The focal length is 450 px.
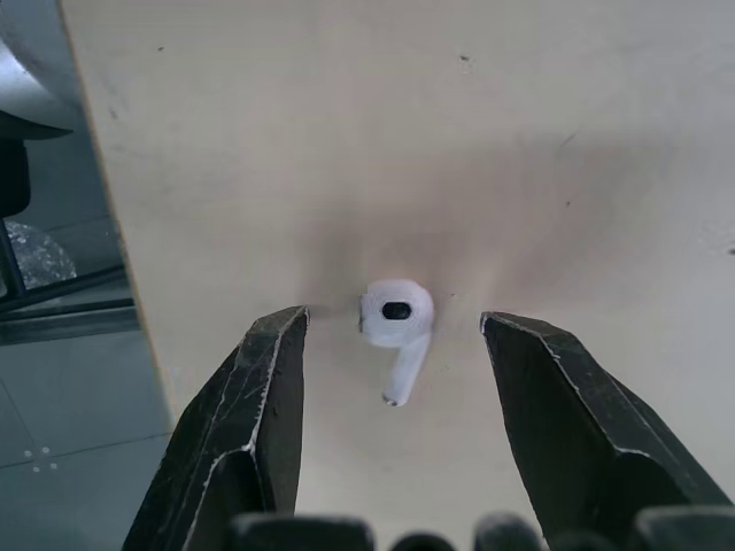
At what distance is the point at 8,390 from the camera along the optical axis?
2.806ft

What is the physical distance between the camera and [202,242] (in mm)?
103

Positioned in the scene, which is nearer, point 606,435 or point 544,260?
point 606,435

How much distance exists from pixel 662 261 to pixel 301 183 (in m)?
0.086

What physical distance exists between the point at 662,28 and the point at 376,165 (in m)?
0.063

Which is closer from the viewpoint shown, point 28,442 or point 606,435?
point 606,435

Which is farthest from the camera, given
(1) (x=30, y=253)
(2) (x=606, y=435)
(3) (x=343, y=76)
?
(1) (x=30, y=253)

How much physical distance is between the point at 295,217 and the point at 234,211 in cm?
1.4

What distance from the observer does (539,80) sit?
9.2 cm

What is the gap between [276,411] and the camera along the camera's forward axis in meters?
0.069

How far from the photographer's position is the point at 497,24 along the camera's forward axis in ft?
0.290

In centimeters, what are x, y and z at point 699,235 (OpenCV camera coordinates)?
(7.6, -1.0, 10.2)

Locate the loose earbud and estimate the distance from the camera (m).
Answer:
[397,313], 0.103 m

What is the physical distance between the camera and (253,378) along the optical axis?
0.230 feet

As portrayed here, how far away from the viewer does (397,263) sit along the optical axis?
4.12 inches

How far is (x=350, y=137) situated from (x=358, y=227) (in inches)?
0.78

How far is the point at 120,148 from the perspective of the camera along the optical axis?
96 mm

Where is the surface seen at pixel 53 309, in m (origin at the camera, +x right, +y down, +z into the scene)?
(-0.538, 0.055, 0.756)
